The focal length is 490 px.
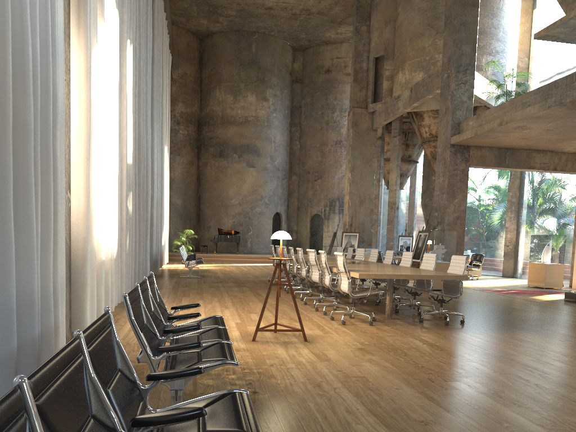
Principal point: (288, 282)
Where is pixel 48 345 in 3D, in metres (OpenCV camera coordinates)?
(-1.93, 0.50, 3.97)

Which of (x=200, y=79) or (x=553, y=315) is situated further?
(x=200, y=79)

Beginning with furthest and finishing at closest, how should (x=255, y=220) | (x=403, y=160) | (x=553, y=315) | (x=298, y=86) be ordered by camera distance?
(x=298, y=86)
(x=255, y=220)
(x=403, y=160)
(x=553, y=315)

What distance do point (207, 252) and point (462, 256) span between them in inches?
781

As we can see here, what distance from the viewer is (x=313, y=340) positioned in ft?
19.2

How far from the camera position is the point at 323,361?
191 inches

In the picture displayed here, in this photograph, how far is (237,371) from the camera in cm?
441

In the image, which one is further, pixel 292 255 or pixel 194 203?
pixel 194 203

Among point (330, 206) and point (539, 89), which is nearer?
point (539, 89)

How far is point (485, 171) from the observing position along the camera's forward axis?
78.4ft

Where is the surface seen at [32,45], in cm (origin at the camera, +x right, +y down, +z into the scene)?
(-183, -170, 354)

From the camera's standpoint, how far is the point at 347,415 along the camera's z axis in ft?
11.1

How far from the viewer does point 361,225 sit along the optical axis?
20205 mm

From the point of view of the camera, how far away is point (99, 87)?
19.4 feet

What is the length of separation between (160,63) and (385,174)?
11.5 meters

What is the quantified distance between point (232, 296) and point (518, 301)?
613 cm

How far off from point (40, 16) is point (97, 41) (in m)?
2.12

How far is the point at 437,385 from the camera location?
4184 millimetres

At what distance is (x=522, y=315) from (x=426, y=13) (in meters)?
12.4

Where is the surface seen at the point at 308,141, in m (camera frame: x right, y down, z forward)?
(1.13, -7.78, 27.20)

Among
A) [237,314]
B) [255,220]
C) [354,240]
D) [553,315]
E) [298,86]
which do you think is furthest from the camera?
[298,86]

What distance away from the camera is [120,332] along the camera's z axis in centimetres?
600

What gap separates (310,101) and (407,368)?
24.7 m
